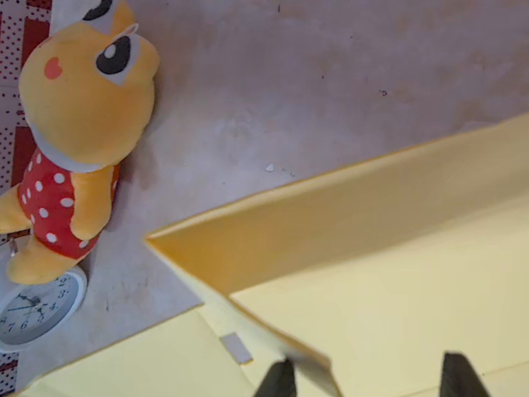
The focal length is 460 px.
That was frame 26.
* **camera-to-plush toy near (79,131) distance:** 35.3 cm
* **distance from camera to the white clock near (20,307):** 45.9 cm
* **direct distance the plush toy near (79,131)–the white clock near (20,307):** 18.0 cm
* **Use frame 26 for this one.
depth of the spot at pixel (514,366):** 19.0 cm
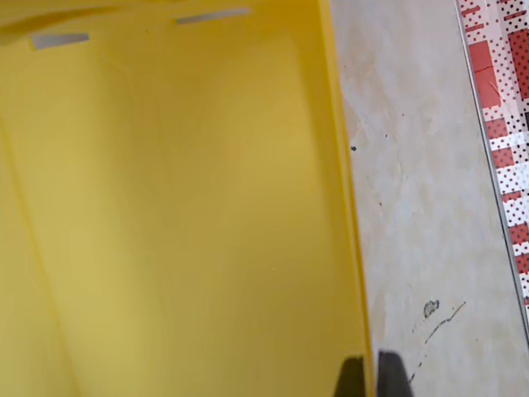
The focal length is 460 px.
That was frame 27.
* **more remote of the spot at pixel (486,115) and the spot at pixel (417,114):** the spot at pixel (486,115)
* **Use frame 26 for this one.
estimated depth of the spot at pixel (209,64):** 36.1 cm
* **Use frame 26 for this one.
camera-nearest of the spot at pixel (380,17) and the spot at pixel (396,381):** the spot at pixel (396,381)
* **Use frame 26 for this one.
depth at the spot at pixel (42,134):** 36.1 cm
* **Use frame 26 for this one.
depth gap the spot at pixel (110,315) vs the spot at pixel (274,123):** 15.2 cm
